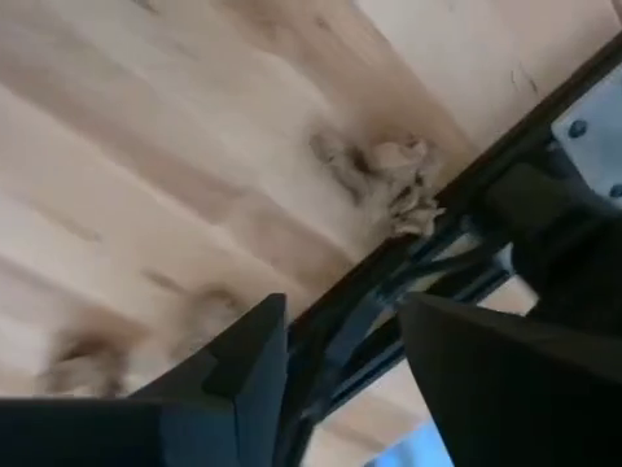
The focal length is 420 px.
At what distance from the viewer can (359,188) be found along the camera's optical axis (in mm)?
233

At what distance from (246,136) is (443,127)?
108 mm

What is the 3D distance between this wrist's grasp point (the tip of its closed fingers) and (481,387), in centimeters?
5.0

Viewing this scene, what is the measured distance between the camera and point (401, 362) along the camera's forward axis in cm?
32.2

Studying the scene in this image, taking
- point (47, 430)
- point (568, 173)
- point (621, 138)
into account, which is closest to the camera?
point (47, 430)

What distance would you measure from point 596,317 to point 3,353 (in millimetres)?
326

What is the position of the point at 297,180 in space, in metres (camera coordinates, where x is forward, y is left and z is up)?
(0.236, 0.008, 0.029)

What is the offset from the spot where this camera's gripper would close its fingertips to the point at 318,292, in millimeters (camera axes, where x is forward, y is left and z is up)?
(169, 4, -20)

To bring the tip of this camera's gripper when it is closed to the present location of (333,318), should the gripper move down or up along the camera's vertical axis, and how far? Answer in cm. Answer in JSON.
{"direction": "down", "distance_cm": 3.4}

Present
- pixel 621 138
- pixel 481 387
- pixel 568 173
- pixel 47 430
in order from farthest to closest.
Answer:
1. pixel 621 138
2. pixel 568 173
3. pixel 481 387
4. pixel 47 430

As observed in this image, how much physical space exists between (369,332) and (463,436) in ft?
0.687

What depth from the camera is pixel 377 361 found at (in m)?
0.288

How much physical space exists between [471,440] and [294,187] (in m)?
0.185

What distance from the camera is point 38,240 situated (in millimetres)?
229

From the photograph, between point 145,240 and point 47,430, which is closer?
point 47,430

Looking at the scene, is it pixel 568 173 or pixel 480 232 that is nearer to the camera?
pixel 568 173

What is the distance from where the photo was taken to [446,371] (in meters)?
0.074

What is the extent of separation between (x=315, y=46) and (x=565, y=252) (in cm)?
14.7

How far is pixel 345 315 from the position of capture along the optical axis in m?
0.262

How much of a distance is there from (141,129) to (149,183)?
30 millimetres

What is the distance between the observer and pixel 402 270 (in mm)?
253

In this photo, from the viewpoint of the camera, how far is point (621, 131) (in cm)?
22.2

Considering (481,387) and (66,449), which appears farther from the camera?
(481,387)

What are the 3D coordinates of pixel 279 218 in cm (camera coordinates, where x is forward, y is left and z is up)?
(24.6, 1.9, 0.9)

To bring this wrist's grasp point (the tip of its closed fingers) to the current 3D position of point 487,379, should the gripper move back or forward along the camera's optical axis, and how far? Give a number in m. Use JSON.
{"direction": "back", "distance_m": 0.047}

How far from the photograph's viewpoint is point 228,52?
7.75 inches

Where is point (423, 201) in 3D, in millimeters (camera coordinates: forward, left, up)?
(231, -61, 17)
